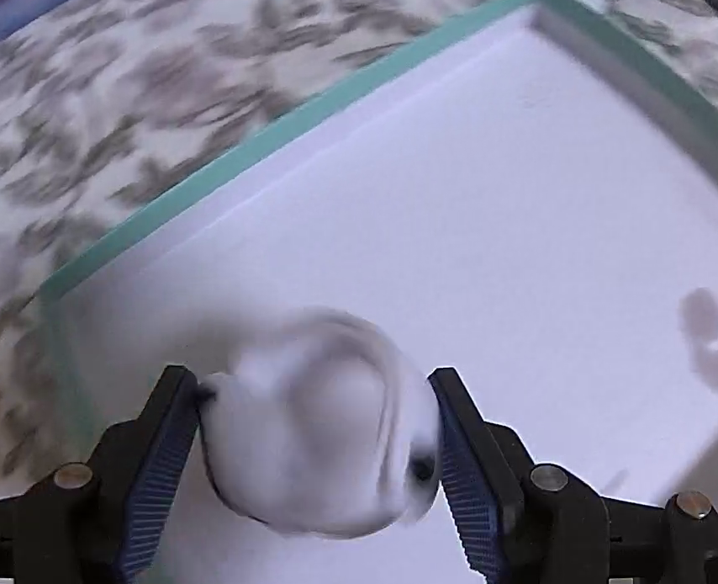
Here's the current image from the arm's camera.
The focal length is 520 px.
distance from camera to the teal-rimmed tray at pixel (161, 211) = 21.1 cm
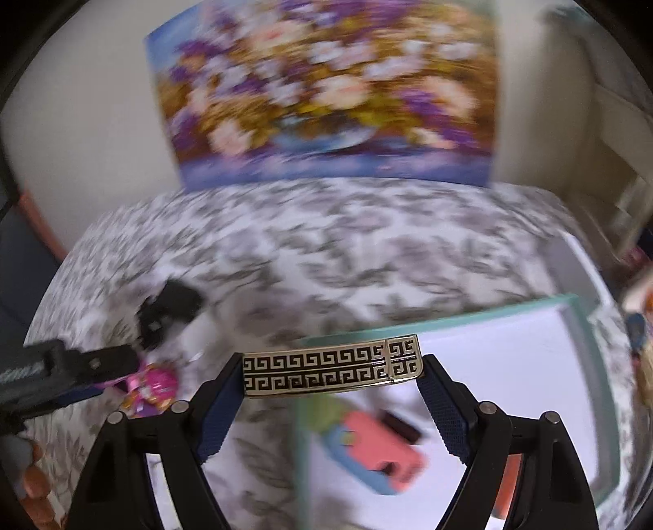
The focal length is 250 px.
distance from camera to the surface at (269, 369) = 10.2 cm
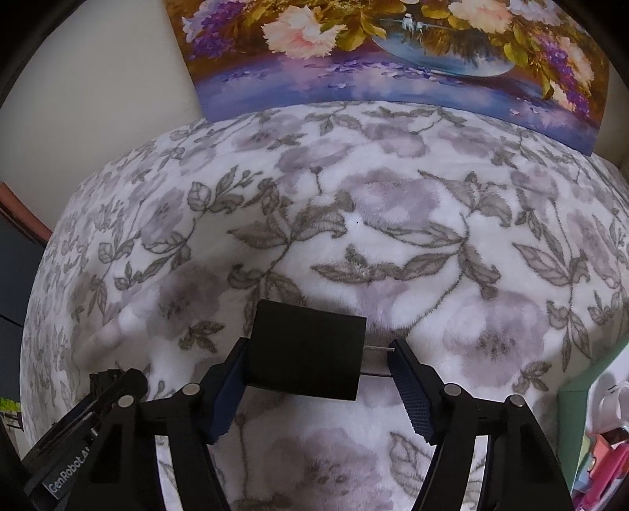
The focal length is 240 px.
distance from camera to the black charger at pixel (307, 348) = 9.8 cm
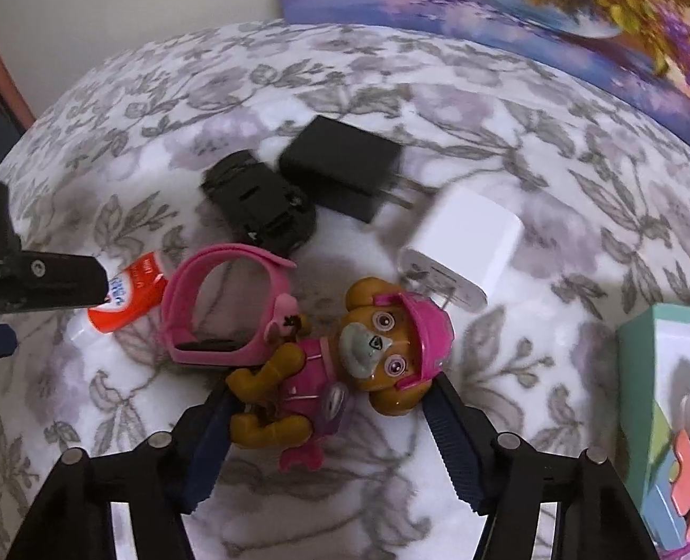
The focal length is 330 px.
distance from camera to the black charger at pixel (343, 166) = 14.3 cm
